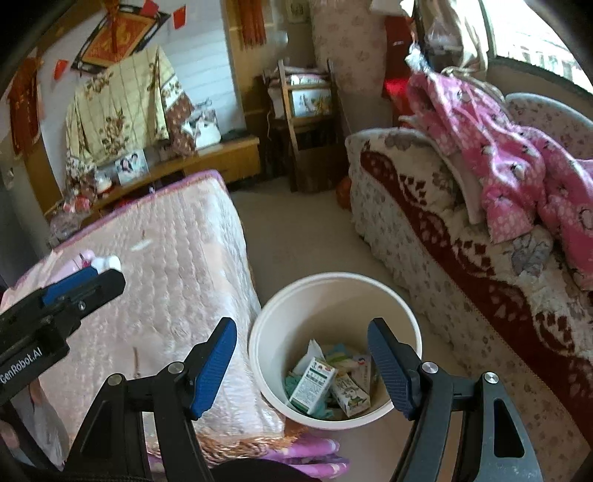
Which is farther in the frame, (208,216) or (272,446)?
(208,216)

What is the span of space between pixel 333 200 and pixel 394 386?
137.1 cm

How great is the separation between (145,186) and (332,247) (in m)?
1.339

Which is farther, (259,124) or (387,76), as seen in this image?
(259,124)

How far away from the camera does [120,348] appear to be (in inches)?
9.36

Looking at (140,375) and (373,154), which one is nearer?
(140,375)

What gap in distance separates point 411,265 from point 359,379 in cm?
38.7

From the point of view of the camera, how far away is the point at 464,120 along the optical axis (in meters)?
0.361

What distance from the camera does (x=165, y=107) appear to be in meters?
1.019

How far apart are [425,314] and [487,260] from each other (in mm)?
351

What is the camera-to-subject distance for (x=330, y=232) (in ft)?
3.700

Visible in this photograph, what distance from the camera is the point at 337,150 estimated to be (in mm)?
1342

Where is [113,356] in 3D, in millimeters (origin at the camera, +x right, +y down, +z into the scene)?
(-264, 134, 227)

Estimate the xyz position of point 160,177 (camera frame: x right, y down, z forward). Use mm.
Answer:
(-908, -566, 1231)

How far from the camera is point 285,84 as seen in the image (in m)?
1.035

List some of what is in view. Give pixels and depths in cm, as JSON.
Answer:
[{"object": "floral sofa", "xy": [426, 260], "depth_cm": 54.7}, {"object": "green drink carton", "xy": [312, 384], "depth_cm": 38.0}, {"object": "bin", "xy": [259, 356], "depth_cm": 32.7}]

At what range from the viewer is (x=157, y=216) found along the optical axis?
1.778 ft

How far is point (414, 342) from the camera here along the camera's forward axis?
11.67 inches
